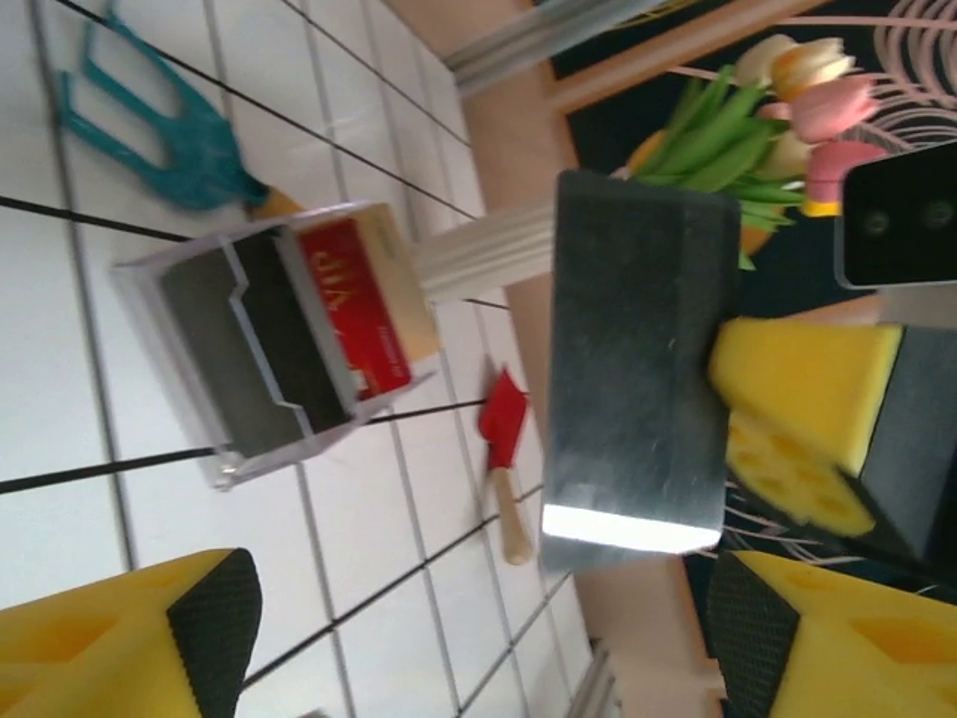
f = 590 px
[request] Suppose you skip the red trowel except when it is farther from the camera than the black card seen at x=636, y=376. Do you skip the red trowel?
[reply] no
[request] Suppose a leash fixed at the camera lets a toy go as far as the black card seen at x=636, y=376 at most. Could the toy get to the red trowel?
[reply] no
[request] Suppose the image is cut in two down the middle and only the right piece is saved. Is the black card seen at x=636, y=376 in the saved piece?
[reply] yes
